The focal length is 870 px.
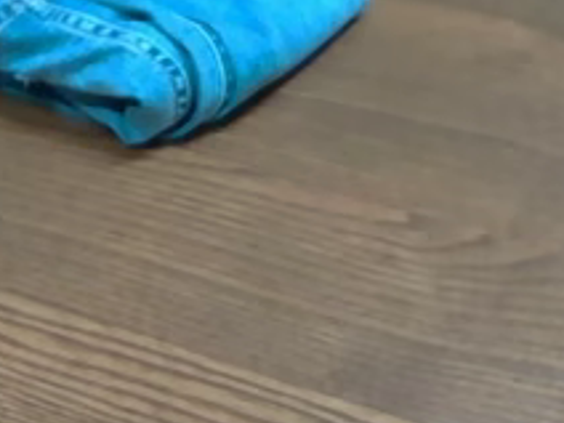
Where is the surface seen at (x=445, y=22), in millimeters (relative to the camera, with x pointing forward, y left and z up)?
(588, -113, 130)

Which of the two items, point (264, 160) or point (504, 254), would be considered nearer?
point (504, 254)

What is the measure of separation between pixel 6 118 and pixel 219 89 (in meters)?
0.11

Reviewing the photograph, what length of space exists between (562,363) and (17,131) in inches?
11.20

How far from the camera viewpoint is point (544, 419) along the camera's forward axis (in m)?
0.31

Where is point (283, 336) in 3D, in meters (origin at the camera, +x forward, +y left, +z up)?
(0.340, -0.001, -0.049)

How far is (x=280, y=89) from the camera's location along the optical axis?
1.636ft

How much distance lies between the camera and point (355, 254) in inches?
15.05

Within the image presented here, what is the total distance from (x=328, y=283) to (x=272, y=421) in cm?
7.8

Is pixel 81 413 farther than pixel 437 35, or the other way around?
pixel 437 35

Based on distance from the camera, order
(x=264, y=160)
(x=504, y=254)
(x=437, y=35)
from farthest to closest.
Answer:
(x=437, y=35)
(x=264, y=160)
(x=504, y=254)

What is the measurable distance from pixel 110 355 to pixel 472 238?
0.17 metres

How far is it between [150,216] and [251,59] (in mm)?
104

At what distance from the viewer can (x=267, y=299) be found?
1.170 feet

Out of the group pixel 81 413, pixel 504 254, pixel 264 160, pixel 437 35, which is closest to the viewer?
pixel 81 413

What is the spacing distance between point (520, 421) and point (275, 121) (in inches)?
8.68

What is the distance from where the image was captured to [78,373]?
0.32 meters

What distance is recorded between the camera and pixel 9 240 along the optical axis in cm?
37.7

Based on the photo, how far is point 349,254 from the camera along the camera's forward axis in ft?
1.25

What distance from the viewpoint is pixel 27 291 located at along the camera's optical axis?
1.154ft

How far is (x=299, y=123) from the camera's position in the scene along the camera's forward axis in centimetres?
47.0

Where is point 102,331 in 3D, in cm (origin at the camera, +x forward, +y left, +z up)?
(33.6, 6.8, -4.6)

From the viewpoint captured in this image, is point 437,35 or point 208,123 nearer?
point 208,123
